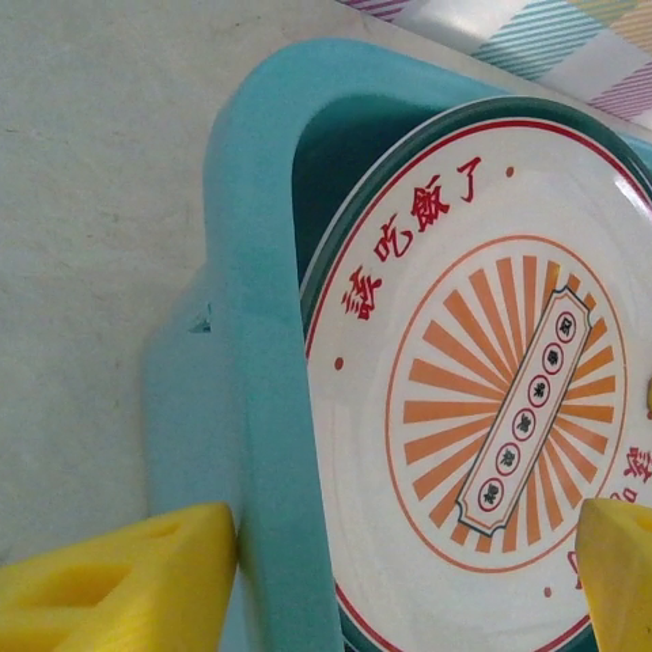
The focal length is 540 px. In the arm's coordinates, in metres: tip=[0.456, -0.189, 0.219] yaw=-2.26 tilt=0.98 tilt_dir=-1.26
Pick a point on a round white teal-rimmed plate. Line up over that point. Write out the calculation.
Round white teal-rimmed plate: at (495, 292)
Spot straight below the gripper: (132, 516)
Error right in the picture: about 0.058 m
Error up in the picture: about 0.068 m
Picture right, in the arm's axes = (cos(yaw), sin(yaw)) = (cos(-2.26), sin(-2.26)) = (-0.636, -0.772)
Picture up, in the arm's axes = (-sin(yaw), cos(yaw)) = (0.772, -0.636)
Move = error right * picture right + error up * picture up = 0.058 * (-0.636, -0.772) + 0.068 * (0.772, -0.636) = (0.016, -0.088) m
Goal = tip + move = (0.456, -0.189) + (0.016, -0.088) = (0.472, -0.277) m
Distance to move = sqrt(0.016^2 + (-0.088)^2) = 0.089 m
Lined up to begin with (within 0.02 m)? 0.089 >= 0.02, so no
